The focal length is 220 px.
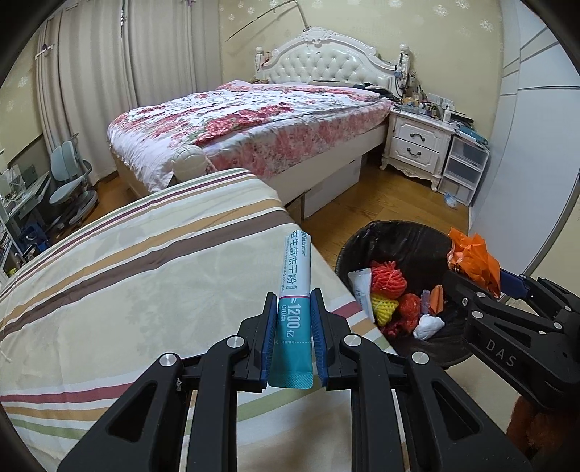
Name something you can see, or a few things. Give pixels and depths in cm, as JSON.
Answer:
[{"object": "bin", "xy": [406, 240], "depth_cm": 37.6}, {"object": "striped bed cover", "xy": [127, 291], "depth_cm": 19.0}]

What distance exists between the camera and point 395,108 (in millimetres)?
1376

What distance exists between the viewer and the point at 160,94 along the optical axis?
1.887 meters

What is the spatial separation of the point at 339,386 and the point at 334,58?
247.8 centimetres

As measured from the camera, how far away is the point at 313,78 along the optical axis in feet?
6.207

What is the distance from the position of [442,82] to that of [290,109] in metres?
1.615

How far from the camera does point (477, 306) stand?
0.093m

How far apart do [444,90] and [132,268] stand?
2299mm

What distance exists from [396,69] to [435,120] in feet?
1.985

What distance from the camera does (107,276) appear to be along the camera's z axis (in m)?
0.203

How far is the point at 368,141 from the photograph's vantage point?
1.372 metres

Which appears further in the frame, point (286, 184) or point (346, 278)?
point (286, 184)

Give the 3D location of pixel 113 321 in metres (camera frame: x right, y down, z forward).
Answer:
(-0.184, 0.079, 0.162)

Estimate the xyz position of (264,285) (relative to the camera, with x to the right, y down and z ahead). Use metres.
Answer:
(-0.026, 0.038, 0.201)

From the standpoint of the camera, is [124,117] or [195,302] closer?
[195,302]

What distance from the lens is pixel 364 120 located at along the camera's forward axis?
1159 mm

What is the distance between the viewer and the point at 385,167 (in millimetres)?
1712

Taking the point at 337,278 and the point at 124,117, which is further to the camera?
the point at 124,117
